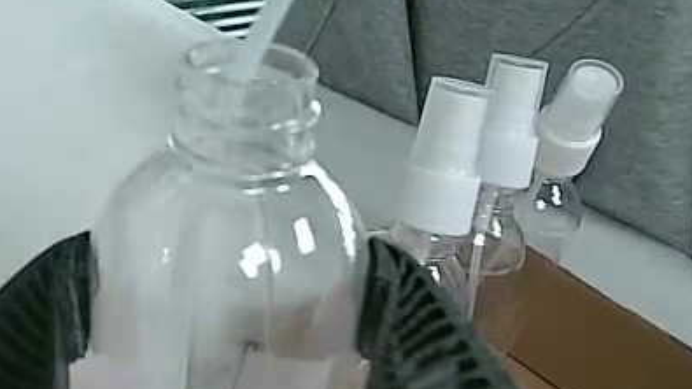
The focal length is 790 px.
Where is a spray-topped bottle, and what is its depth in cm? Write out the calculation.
Location: (428, 230)
Endpoints: (405, 190), (477, 196)
Size in pixels = sqrt((477 - 405)^2 + (196 - 190)^2) = 72 px
True size ≈ 1.8 cm
Depth = focal length * true size / size in pixels = 790 * 1.8 / 72 = 19.8 cm
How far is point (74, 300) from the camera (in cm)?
12.5
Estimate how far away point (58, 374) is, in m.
0.10
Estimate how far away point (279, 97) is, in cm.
12.5
